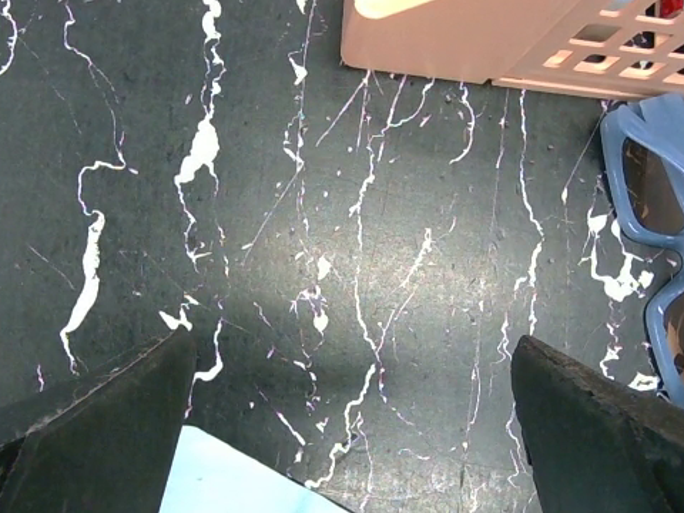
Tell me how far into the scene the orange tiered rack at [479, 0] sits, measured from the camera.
Around 0.181 m.
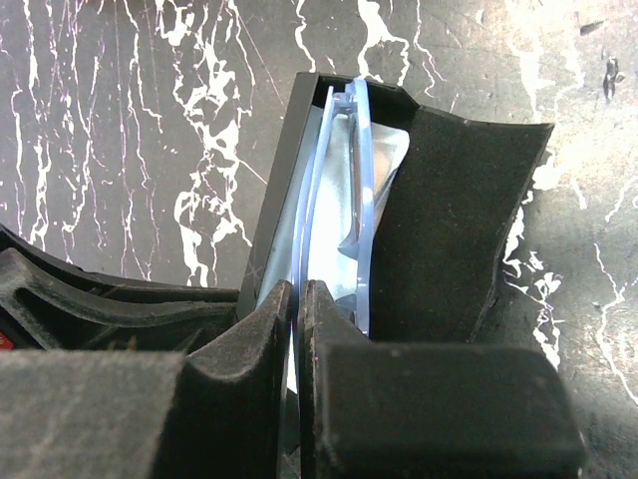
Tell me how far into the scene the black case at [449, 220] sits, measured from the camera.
Around 0.156 m.
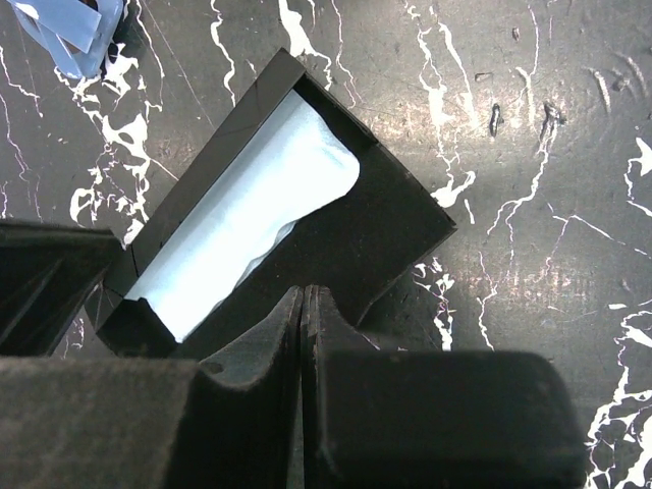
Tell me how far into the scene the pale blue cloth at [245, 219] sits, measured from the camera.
Around 0.189 m.
